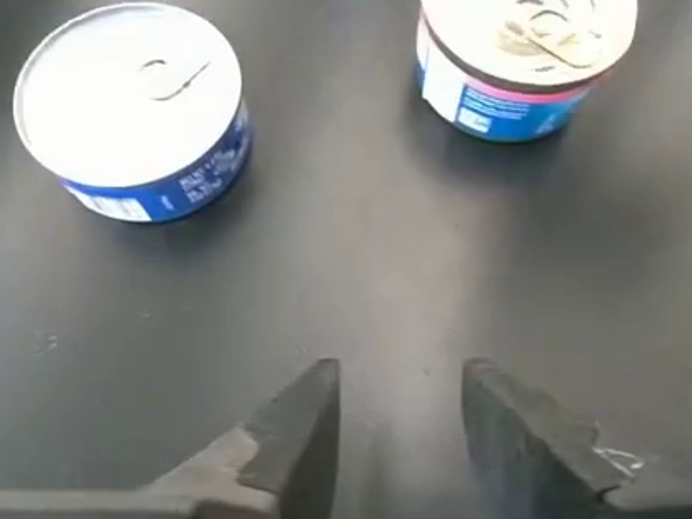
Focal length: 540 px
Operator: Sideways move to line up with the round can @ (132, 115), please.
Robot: Just about 9.6 centimetres to the left.
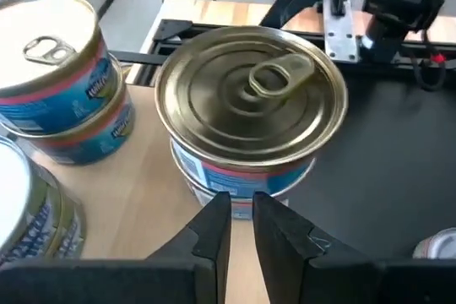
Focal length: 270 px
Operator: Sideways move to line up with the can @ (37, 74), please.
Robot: Just about 10.2 centimetres to the left.
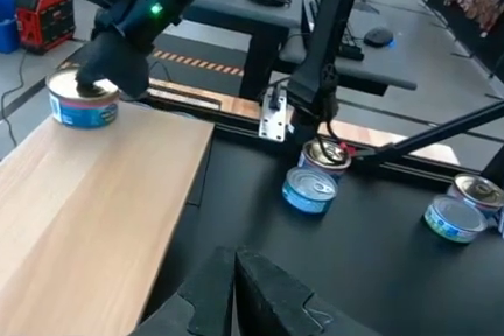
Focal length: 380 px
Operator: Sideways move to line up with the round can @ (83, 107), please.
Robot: Just about 14.5 centimetres to the left.
